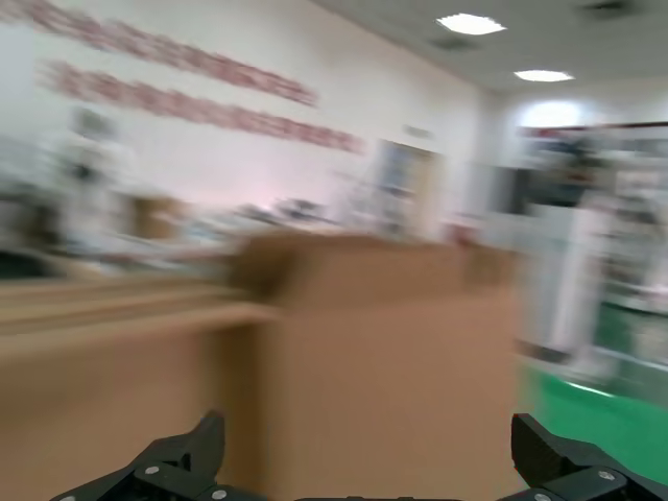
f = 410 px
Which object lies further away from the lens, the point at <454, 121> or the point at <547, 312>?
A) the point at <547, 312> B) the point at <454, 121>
B
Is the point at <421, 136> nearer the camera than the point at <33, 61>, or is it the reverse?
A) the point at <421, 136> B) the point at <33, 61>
B
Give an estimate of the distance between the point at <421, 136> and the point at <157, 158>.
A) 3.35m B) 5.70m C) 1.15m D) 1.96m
A
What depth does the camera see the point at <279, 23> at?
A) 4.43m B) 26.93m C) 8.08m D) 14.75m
A
